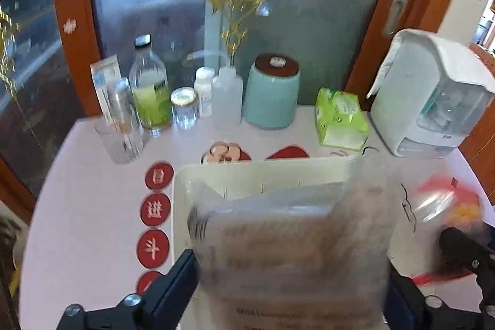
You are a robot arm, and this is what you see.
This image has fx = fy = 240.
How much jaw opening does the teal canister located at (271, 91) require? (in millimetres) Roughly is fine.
about 105 millimeters
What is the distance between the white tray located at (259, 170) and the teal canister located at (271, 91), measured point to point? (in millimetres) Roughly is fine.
about 177 millimeters
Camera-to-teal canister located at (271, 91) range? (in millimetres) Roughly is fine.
about 413 millimeters
